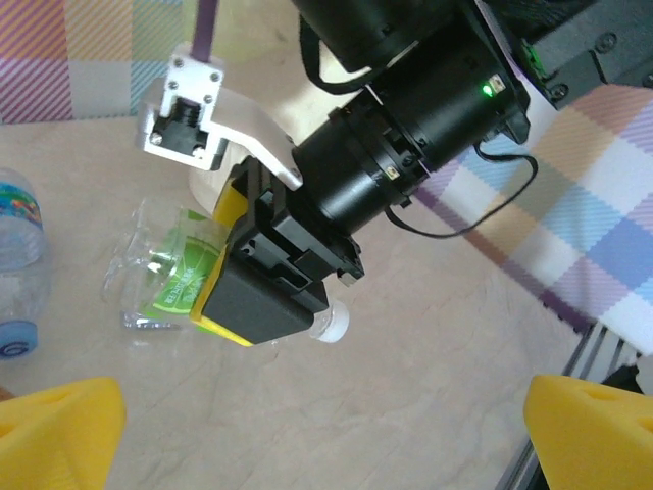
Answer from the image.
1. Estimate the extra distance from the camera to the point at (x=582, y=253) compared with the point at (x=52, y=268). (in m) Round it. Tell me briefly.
The point at (x=582, y=253) sits 0.27 meters further back.
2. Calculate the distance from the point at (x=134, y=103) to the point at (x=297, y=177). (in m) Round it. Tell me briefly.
0.59 meters or so.
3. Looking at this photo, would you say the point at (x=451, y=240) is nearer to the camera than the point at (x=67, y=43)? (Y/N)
N.
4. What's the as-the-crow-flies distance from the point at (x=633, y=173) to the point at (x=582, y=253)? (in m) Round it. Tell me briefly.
Somewhere around 0.15 meters.
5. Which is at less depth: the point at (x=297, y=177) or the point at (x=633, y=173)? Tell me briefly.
The point at (x=297, y=177), I think.
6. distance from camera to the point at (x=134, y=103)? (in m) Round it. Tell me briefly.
Maybe 0.65 meters.
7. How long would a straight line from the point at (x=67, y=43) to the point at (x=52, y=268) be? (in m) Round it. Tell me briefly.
Around 0.33 meters.
